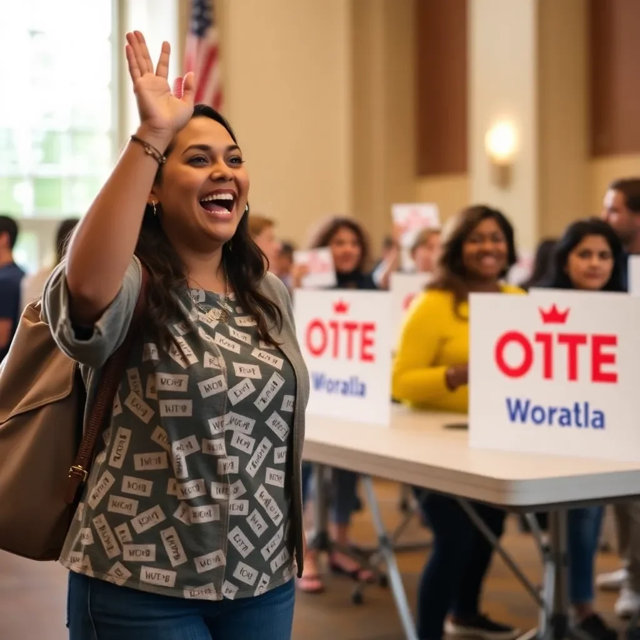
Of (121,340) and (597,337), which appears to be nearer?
(121,340)

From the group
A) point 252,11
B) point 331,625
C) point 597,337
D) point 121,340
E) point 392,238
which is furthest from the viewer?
point 252,11

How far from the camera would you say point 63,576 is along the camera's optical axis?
4977 millimetres

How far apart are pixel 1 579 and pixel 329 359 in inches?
85.8

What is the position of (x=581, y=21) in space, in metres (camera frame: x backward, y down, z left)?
(-9.57, -2.67, -2.34)

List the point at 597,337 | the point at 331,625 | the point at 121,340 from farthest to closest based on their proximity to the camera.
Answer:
the point at 331,625
the point at 597,337
the point at 121,340

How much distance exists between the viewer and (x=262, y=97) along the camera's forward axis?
1157 cm

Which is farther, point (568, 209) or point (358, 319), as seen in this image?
point (568, 209)

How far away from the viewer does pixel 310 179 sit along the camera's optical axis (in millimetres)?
11711

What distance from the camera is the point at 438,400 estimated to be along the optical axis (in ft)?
12.0

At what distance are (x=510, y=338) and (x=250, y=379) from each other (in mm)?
1507

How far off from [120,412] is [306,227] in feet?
33.4

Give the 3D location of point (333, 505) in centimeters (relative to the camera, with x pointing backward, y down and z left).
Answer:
(-533, 93, -7)

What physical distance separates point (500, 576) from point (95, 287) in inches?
153

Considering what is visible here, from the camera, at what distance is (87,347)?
4.92ft

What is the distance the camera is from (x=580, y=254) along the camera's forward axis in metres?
4.05

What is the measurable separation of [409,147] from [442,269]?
810 centimetres

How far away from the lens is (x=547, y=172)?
9.57 metres

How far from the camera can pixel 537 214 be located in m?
9.55

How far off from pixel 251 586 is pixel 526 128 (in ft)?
28.0

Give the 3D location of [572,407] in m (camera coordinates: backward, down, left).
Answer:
(-2.89, 0.24, -0.68)

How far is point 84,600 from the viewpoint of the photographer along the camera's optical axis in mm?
1634

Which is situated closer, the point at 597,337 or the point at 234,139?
the point at 234,139
